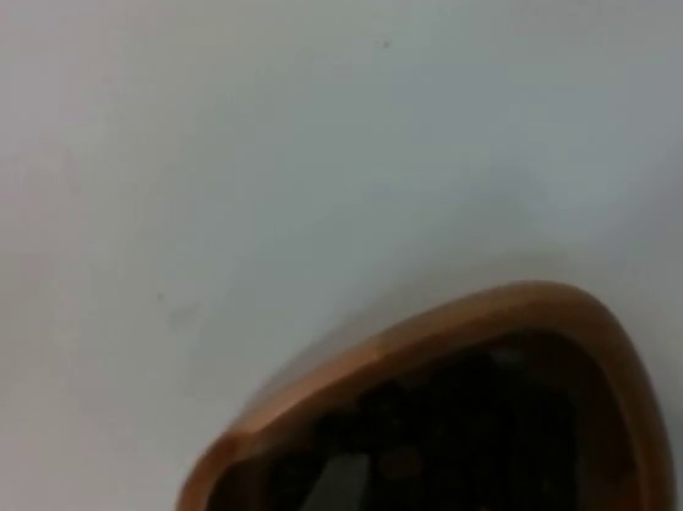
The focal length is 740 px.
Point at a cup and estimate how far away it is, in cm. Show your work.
Location: (488, 309)
Edge pixels: (230, 427), (664, 427)
Size in the image = 664 - 230 = 434 px
Real size ≈ 9.4 cm
Distance from the camera = focal length * real size / size in the image = 740 * 9.4 / 434 = 16.0 cm
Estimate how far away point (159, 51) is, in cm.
17.4
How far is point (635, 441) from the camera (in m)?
0.16
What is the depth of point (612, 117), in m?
0.17
